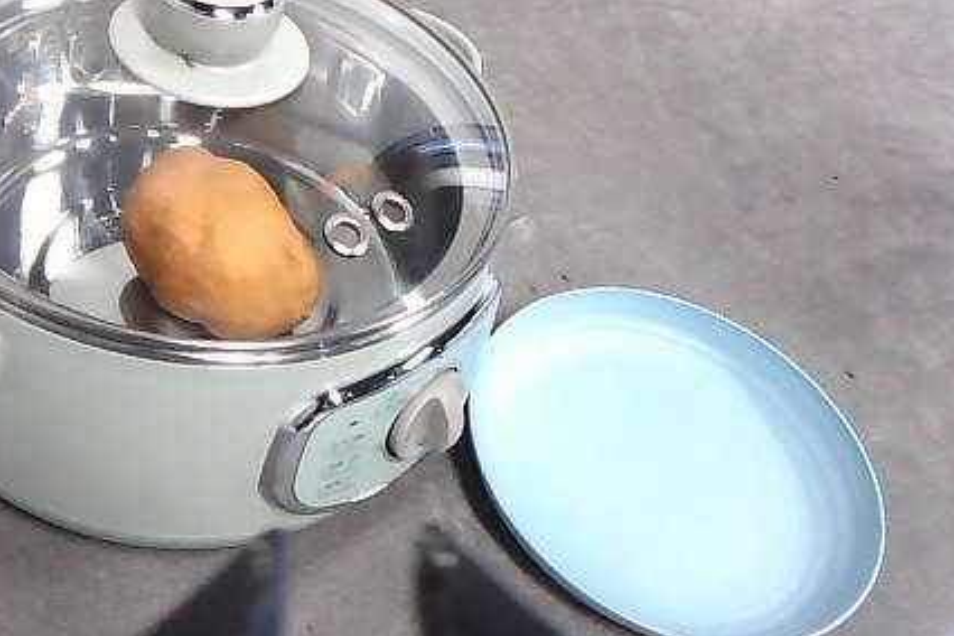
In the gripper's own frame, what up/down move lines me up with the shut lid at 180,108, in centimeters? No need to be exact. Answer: You'd move 3 cm up.
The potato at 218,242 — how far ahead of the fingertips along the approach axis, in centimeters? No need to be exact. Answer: Estimated 27 cm.
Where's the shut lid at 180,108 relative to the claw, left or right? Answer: Looks like left.
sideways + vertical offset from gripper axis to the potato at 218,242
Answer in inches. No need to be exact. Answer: Shift 2 in to the left and 1 in down.
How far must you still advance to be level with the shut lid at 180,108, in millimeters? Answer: Something like 251 mm.
